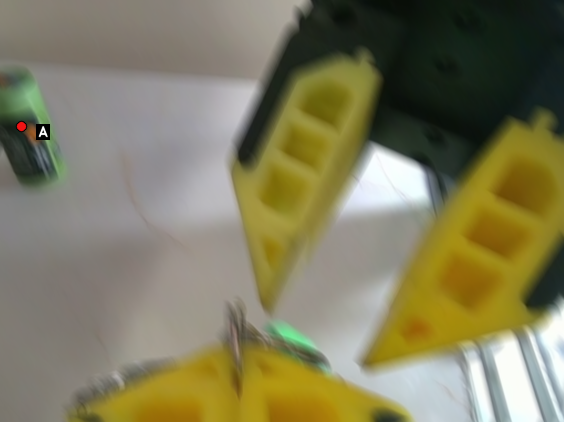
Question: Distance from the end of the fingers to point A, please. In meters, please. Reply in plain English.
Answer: approx 0.376 m

